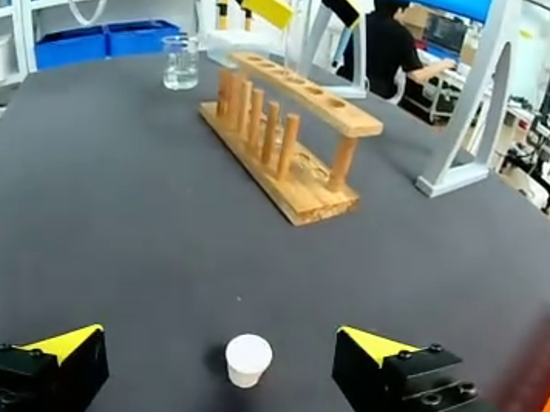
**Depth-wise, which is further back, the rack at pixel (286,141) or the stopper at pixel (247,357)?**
rack

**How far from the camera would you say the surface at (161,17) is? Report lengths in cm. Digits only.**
201.3

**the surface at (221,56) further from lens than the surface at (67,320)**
Yes.

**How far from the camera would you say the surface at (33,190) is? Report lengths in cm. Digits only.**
24.4

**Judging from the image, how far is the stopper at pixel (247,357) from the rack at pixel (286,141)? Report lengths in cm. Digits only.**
17.4

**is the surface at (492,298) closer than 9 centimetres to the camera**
No.

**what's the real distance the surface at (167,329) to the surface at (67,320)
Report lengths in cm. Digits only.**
6.4

